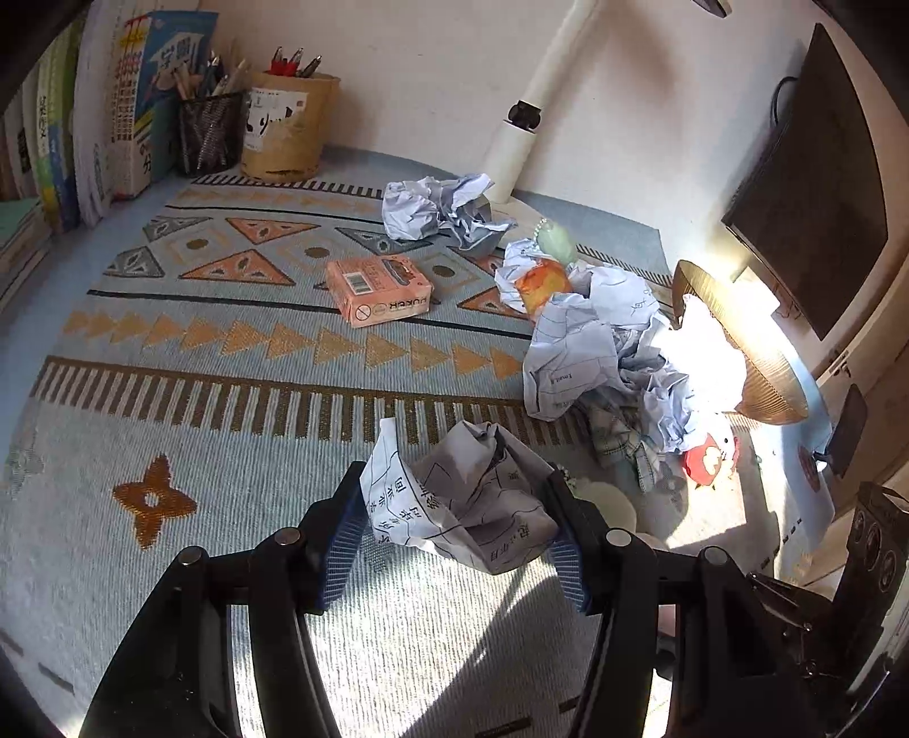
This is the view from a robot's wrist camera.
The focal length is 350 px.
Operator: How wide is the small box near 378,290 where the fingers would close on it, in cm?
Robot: 6.1cm
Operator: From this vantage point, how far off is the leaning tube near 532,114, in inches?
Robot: 11.7in
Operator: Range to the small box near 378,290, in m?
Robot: 0.193m
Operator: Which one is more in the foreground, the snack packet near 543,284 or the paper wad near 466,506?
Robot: the paper wad
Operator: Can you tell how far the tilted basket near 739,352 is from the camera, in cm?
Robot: 20.1cm
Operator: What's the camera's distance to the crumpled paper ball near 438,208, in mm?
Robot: 256mm
